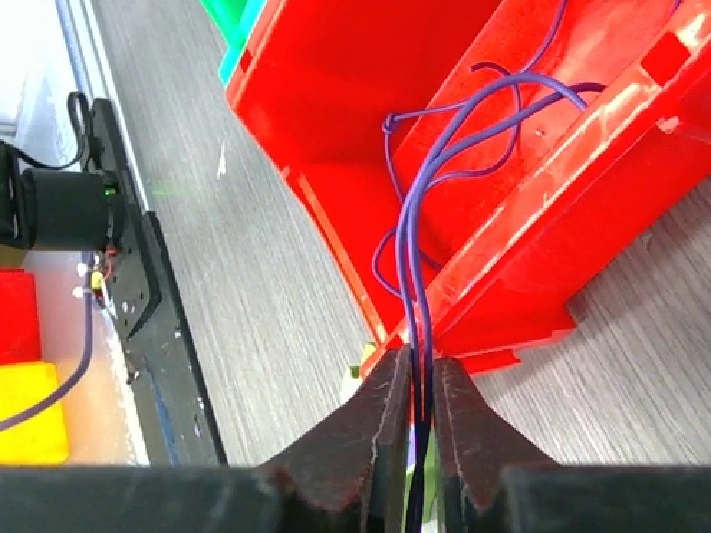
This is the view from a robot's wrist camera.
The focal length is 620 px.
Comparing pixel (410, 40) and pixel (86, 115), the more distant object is pixel (86, 115).
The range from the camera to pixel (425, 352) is 0.140 metres.
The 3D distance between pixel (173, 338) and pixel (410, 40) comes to 0.310 metres.
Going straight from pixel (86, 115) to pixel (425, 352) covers 0.506 metres.
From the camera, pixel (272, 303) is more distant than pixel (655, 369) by 0.175 metres.
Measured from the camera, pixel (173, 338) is 0.460 metres away.
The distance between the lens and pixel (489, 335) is 0.165 metres.
